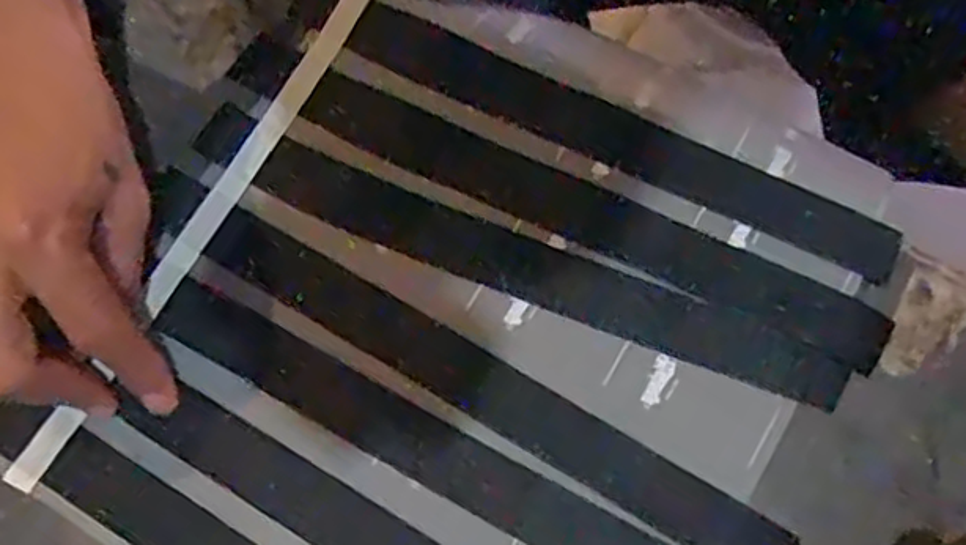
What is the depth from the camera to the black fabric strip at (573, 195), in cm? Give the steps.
Edge pixels: (319, 81), (890, 335)
Physical size parallel to the image plane ≈ 26.1 cm
Apparent size = sqrt((890 - 319)^2 + (335 - 81)^2) = 625 px
Focal length ≈ 880 px
Depth = focal length * physical size / apparent size = 880 * 26.1 / 625 = 36.7 cm
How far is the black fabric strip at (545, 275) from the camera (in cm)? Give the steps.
Edge pixels: (265, 170), (842, 383)
Physical size parallel to the image plane ≈ 25.4 cm
Apparent size = sqrt((842 - 265)^2 + (383 - 170)^2) = 615 px
Depth = focal length * physical size / apparent size = 880 * 25.4 / 615 = 36.3 cm
